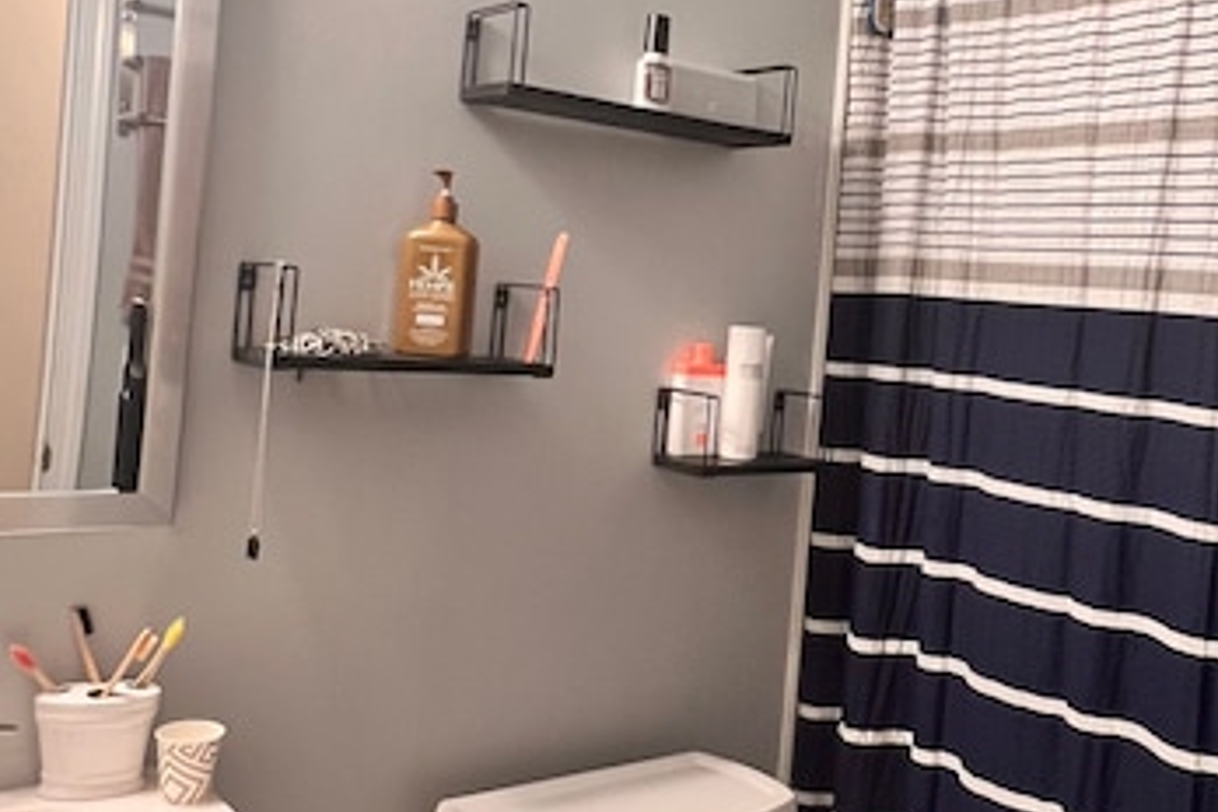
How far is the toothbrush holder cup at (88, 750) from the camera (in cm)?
138.2
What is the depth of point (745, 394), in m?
1.90
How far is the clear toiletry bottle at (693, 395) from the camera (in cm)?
188.9
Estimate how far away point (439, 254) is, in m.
1.60
